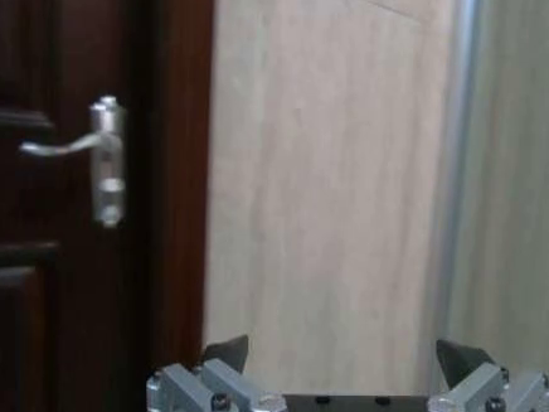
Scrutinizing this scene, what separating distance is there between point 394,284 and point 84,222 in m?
0.547

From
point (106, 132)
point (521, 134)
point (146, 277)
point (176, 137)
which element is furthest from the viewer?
point (521, 134)

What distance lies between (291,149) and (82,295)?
14.43 inches

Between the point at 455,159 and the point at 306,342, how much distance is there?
0.411 metres

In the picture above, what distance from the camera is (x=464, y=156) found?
81.7 centimetres

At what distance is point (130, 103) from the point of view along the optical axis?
2.149 feet

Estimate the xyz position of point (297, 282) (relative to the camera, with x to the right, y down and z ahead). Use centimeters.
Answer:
(4.2, 10.0, 70.9)

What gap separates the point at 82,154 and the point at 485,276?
0.753 m

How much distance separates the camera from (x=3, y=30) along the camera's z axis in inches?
23.10

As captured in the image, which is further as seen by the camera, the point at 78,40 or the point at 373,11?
the point at 373,11

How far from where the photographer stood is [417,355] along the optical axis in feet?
2.740

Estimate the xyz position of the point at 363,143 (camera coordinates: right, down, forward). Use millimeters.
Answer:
(160, -84, 724)

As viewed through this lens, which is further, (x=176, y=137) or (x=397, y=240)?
(x=397, y=240)

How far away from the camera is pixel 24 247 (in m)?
0.636

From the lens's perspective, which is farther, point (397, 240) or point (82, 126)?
point (397, 240)

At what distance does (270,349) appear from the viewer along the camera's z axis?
2.311ft

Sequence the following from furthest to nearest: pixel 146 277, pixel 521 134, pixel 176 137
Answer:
pixel 521 134 > pixel 146 277 > pixel 176 137

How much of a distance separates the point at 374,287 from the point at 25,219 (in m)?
0.573

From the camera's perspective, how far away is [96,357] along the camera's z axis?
2.260 feet

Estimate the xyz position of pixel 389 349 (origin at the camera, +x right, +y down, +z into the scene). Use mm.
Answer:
(233, 217, 804)

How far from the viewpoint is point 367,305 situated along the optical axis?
2.529 ft

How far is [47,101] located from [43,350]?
28.1 cm

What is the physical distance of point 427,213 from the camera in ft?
2.623
